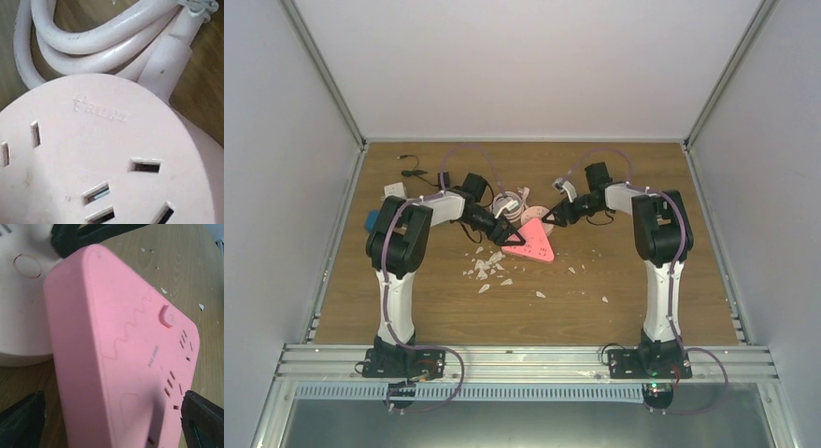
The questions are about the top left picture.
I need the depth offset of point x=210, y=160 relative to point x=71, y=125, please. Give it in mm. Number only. -21
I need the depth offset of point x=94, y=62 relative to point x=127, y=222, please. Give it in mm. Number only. 59
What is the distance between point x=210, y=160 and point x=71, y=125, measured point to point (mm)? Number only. 39
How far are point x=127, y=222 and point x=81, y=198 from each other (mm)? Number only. 16
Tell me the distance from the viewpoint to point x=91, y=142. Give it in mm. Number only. 106
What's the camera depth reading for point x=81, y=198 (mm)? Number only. 100
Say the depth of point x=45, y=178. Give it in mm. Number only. 110
